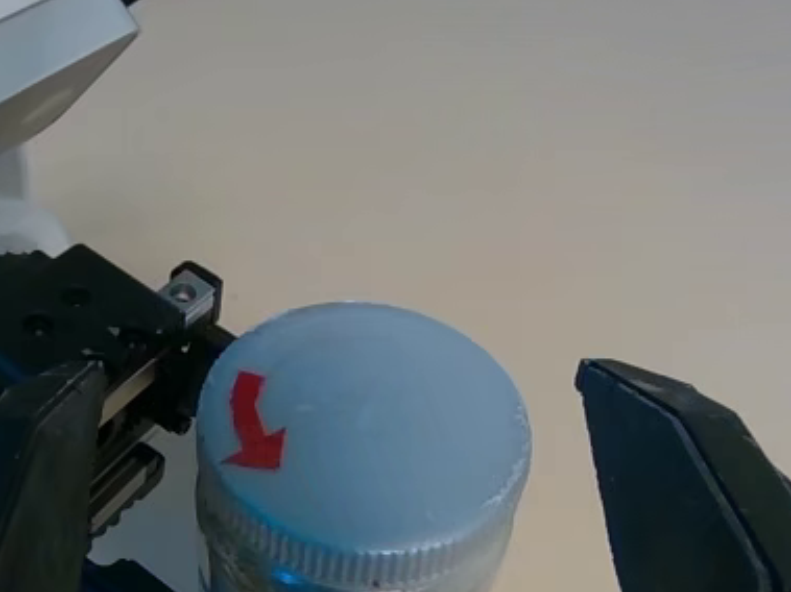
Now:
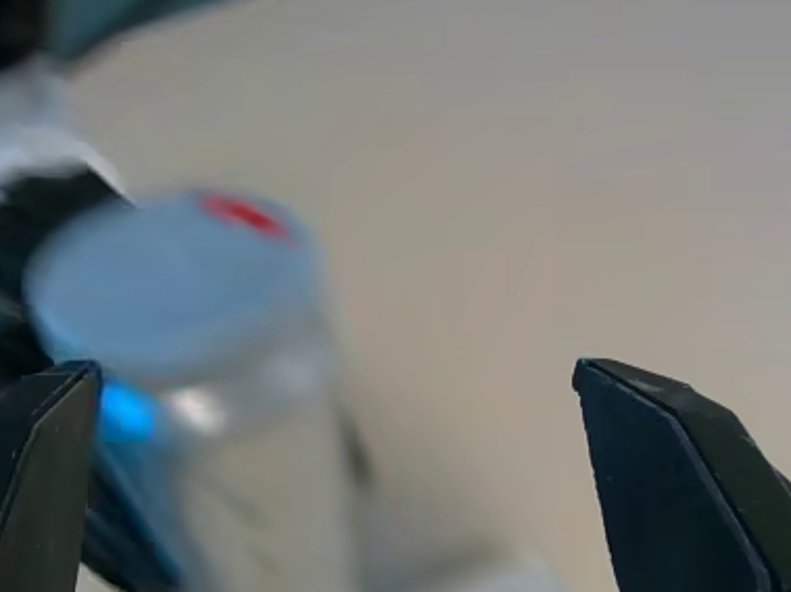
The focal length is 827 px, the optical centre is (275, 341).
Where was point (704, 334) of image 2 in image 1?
hidden
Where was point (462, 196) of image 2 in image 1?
[397, 253]
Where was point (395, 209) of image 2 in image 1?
[322, 258]
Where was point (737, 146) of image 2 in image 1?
[684, 236]
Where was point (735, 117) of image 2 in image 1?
[681, 201]
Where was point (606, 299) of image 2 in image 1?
[553, 405]
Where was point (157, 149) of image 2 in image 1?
[45, 137]
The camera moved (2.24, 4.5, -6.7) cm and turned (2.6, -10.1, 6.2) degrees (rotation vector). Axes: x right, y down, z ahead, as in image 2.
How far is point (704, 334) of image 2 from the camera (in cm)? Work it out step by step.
In image 1: hidden, so can't triangulate
Depth ~ 35.3 cm
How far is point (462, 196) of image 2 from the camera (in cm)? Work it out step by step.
In image 1: (397, 253)
Lens distortion: small
Corrected for the turn = (397, 253) rotated by (-2.6, 10.1, -6.2) degrees = (542, 267)
Shift in x = 542 - 462 = 80 px
Pixels from centre = 542 - 275 = 267 px
Depth = (focal length * move right - pixels from centre * move ahead) / shift = (827 * 2.24 - 267 * (-6.7)) / 80 = (1852.48 - (-1788.9)) / 80 = 3641.38 / 80 = 45.5 cm
